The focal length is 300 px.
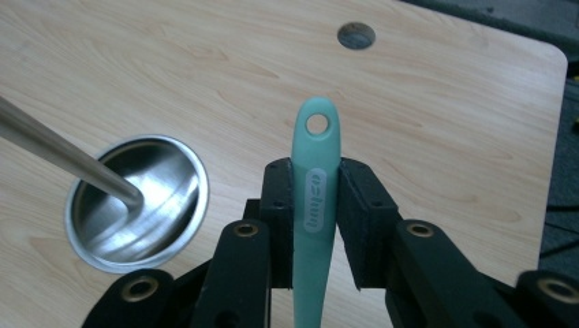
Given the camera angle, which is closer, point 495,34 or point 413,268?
point 413,268

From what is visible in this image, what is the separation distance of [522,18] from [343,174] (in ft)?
4.986

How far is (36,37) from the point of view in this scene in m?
0.406

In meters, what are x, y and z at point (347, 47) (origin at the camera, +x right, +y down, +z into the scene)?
(0.075, -0.149, 0.378)

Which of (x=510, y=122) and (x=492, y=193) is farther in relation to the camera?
(x=510, y=122)

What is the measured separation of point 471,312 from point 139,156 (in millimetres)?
336

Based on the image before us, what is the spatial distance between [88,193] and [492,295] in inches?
13.87

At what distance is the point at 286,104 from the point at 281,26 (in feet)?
0.412

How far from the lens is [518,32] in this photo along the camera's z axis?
116.8 centimetres

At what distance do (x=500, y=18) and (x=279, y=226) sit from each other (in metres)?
1.507

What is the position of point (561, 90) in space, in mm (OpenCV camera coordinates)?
(314, -84, 339)

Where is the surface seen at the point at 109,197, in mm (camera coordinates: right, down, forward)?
(-185, 35, 305)

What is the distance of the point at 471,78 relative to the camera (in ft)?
1.152

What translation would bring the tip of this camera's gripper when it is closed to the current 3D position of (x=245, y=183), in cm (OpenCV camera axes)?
(-5.4, 1.4, 19.7)

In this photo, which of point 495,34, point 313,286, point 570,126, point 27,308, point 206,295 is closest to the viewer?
point 206,295

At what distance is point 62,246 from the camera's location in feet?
0.948

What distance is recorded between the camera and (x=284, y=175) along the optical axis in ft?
0.306

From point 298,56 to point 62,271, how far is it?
1.120 ft

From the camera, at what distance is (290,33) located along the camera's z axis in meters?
0.391

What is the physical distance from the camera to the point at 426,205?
293 mm

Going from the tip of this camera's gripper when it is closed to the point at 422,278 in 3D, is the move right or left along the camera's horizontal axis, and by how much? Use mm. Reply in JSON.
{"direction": "right", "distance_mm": 17}

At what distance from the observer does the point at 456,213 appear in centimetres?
28.9

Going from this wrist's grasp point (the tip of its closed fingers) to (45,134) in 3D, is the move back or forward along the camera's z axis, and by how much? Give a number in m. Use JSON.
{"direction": "forward", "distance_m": 0.072}

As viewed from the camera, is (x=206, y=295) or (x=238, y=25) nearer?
(x=206, y=295)

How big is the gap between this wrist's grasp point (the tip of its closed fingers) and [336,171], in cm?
1.3

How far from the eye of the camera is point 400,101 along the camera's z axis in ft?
1.122

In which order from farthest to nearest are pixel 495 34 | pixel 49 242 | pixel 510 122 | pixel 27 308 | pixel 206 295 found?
pixel 495 34 > pixel 510 122 > pixel 49 242 > pixel 27 308 > pixel 206 295
